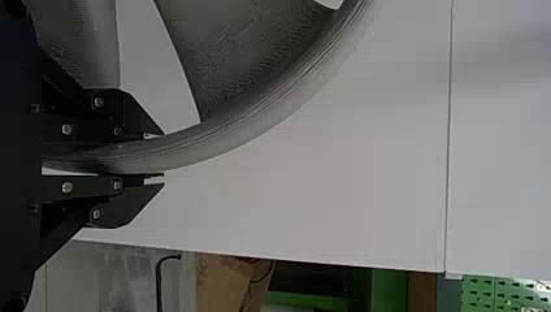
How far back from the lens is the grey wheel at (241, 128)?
4.4 inches
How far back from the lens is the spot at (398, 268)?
14.0 inches
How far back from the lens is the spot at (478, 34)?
13.2 inches
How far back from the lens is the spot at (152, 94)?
16.5 inches
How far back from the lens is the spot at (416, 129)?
13.7 inches
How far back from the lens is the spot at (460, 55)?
13.3 inches
